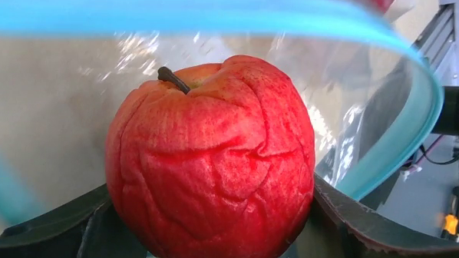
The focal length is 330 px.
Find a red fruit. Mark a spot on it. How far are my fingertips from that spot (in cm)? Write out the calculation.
Where the fingertips would meet: pixel (224, 166), depth: about 14.8 cm
Red fruit: pixel (210, 157), depth: about 8.2 cm
Forward = object depth - fingertip depth = 8.2 - 14.8 = -6.6 cm
Right of the fingertips: about 0.0 cm
Down from the fingertips: about -1.3 cm
Straight-line distance = sqrt(forward^2 + right^2 + down^2) = sqrt((-6.6)^2 + 0.0^2 + (-1.3)^2) = 6.7 cm
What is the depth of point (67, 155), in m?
0.143
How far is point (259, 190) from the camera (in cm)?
8.6
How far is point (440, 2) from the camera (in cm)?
60.9
